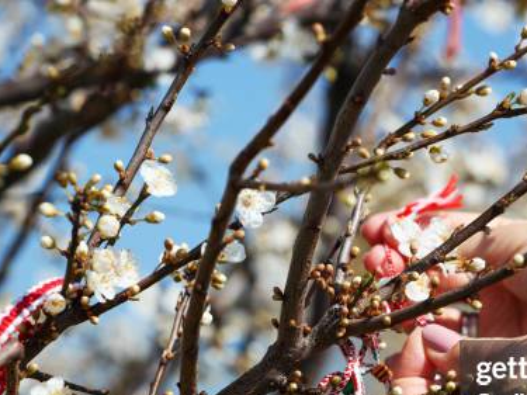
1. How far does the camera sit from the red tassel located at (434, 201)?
665 millimeters
